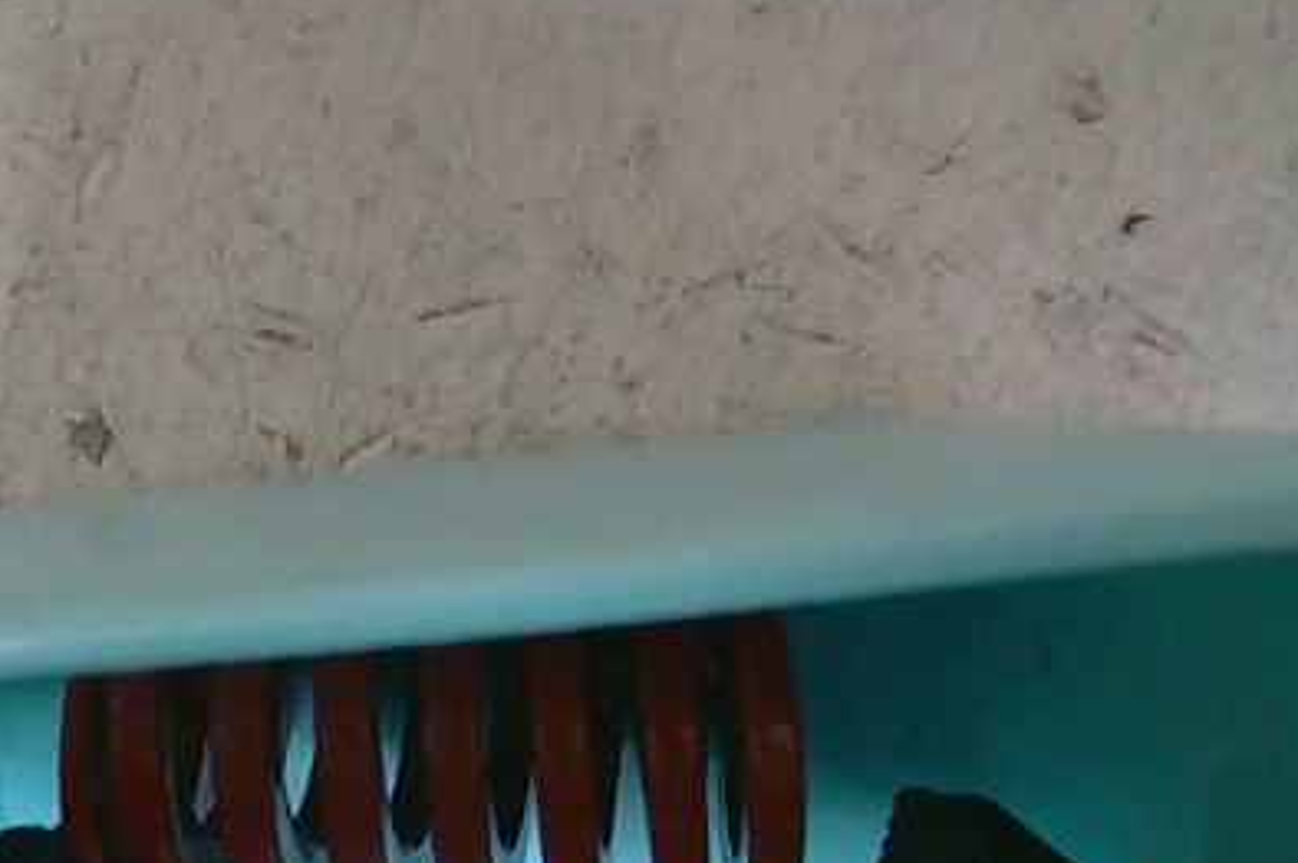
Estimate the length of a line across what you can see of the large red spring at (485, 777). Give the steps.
Physical span ≈ 5.3 cm
Opposite edges: (60, 777), (805, 777)
Span in pixels = 805 - 60 = 745 px
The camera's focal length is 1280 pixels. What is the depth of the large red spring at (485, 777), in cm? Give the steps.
Distance = focal length * physical span / span in pixels = 1280 * 5.3 / 745 = 9.1 cm
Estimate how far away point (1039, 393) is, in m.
0.111
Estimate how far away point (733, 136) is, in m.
0.111
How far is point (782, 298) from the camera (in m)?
0.112
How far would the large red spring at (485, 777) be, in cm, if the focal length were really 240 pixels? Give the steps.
Distance = focal length * physical span / span in pixels = 240 * 5.3 / 745 = 1.7 cm
